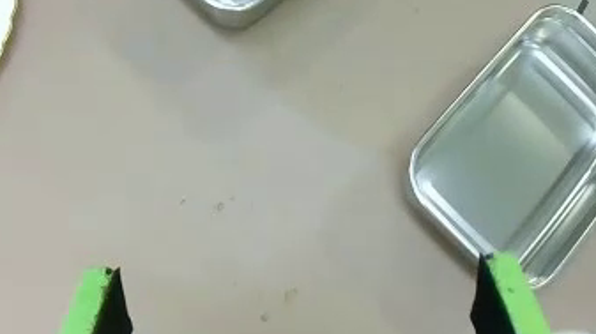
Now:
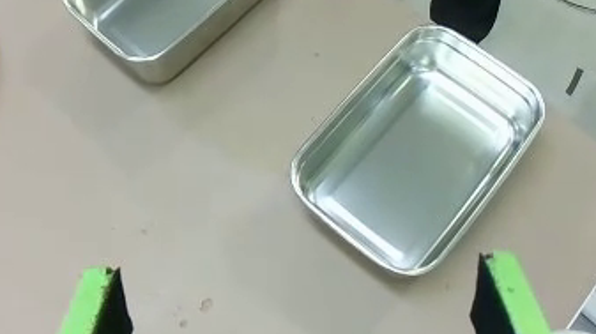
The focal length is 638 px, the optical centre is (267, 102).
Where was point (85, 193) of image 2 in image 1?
[146, 157]
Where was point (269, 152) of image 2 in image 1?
[364, 124]
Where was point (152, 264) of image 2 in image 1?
[228, 248]
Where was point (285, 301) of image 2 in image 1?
[375, 296]
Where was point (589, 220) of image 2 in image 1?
out of view
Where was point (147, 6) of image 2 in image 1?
out of view
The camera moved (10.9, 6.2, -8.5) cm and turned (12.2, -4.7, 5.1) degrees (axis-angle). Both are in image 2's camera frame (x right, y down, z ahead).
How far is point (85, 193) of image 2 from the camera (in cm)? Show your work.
In image 1: (146, 157)
Lens distortion: too large to triangulate
Depth ≈ 51.1 cm
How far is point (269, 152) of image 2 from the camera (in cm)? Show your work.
In image 1: (364, 124)
Lens distortion: small
Without the rotation = (364, 124) rotated by (-12.2, 4.7, -5.1) degrees = (430, 253)
Parallax in x = 430 - 269 = 161 px
Pixels from centre = 430 - 267 = 163 px
Depth = (focal length * move right - pixels from centre * move ahead) / parallax = (638 * 10.9 - 163 * (-8.5)) / 161 = (6954.2 - (-1385.5)) / 161 = 8339.7 / 161 = 51.8 cm
